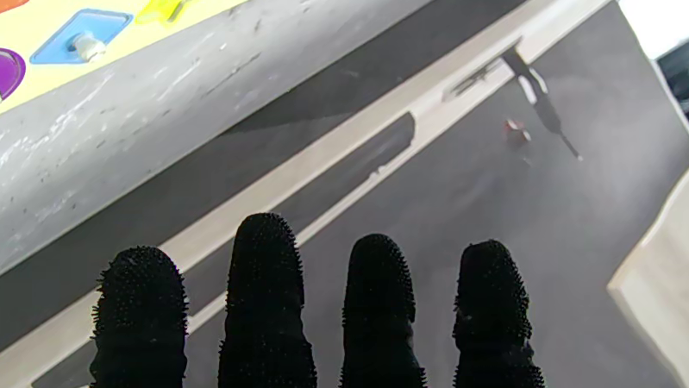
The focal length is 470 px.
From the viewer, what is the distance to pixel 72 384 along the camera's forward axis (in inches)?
18.75

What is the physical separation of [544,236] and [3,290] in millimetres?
773

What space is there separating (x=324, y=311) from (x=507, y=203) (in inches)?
15.36

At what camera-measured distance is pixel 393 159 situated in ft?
2.376

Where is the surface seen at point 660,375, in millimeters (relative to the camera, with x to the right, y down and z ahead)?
(631, 361, 862)

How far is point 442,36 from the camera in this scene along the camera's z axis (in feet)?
2.734

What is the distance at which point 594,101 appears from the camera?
98.9cm

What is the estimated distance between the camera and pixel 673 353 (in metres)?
0.898

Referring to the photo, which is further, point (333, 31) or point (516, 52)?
point (516, 52)

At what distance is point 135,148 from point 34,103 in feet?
0.564

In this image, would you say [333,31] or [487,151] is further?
[487,151]

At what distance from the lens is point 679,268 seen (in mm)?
980

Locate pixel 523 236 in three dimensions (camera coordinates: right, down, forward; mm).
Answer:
(313, 75, 799)

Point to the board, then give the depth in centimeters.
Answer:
[33,80], 27.1 centimeters

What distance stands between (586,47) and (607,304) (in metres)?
0.559

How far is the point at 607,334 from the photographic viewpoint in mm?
826

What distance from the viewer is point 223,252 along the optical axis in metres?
0.579

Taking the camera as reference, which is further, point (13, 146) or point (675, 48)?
point (675, 48)
